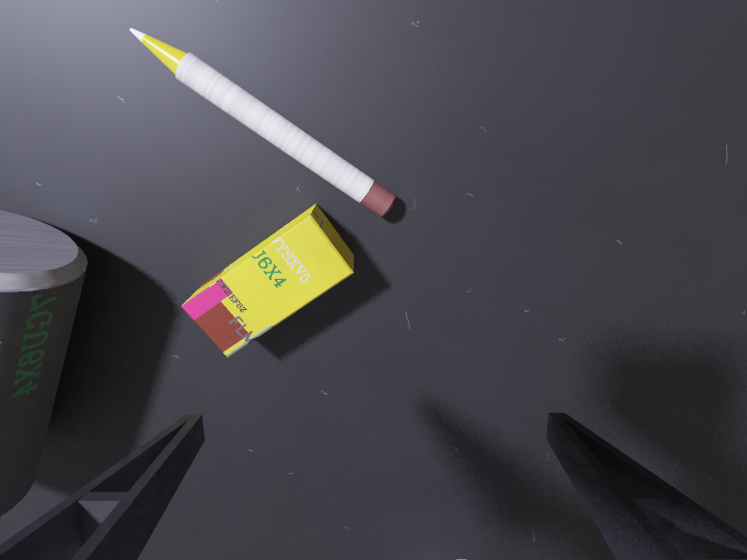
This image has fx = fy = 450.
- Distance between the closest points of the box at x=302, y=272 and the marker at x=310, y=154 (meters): 0.012
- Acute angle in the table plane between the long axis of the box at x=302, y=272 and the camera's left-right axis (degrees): 35
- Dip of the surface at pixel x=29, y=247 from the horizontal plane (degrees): 90
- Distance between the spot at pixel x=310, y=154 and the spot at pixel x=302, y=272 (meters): 0.048
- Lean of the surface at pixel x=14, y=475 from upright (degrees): 16
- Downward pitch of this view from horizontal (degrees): 71
